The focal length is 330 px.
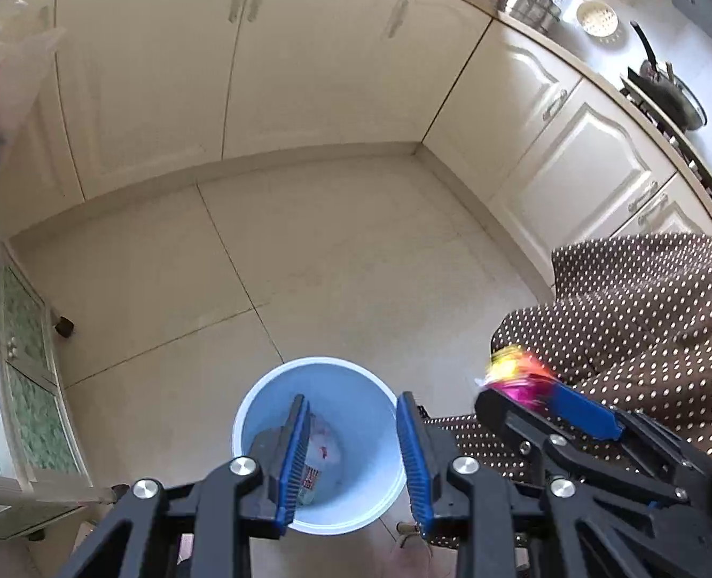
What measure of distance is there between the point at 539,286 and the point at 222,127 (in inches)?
46.64

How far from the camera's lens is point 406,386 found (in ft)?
2.508

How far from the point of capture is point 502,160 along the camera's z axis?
1.068 m

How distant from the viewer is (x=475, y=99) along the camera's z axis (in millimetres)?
1052

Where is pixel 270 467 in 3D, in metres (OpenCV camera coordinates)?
(-0.023, 0.047, 0.076)

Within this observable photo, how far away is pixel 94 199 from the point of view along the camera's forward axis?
67.5 cm

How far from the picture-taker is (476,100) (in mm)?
1046

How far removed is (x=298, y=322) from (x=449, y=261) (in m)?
0.559

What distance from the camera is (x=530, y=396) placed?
0.149 metres

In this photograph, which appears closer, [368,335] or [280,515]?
[280,515]

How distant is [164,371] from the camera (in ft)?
1.953

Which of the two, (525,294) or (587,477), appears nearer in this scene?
(587,477)

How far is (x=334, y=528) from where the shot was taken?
0.328 metres

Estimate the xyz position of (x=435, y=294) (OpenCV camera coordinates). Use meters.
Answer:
(0.234, 0.014, 0.961)

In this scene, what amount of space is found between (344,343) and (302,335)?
0.103m

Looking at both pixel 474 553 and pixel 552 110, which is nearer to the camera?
pixel 474 553

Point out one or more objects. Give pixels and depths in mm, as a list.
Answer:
- pale blue bin (318, 522): 354 mm
- beige tiled floor (251, 263): 813 mm

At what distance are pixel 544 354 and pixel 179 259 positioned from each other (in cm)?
80.2
